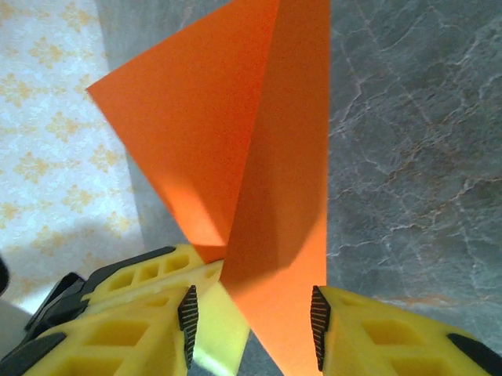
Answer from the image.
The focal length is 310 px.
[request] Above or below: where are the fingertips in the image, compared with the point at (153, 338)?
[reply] above
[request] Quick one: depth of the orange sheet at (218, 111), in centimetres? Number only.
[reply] 9.6
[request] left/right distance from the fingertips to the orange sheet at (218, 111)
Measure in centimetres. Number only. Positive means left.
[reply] 1.2
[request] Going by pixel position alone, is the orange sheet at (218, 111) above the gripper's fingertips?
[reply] yes
